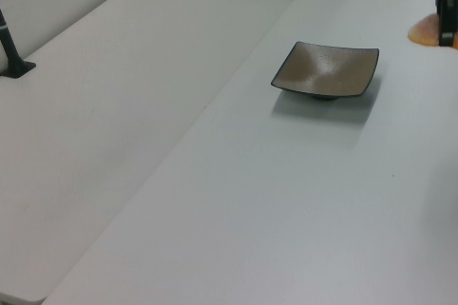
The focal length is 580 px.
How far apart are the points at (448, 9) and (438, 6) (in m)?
0.046
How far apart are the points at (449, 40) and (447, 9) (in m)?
0.082
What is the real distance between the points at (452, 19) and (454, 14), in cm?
1.2
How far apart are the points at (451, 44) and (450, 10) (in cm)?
9.0
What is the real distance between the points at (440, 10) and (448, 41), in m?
0.056
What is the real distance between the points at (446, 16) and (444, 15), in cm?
0.4
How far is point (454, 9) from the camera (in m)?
0.890
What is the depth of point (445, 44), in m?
0.966
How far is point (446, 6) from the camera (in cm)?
88.8
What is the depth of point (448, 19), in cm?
91.2
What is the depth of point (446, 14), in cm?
90.2
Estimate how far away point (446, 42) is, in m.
0.966
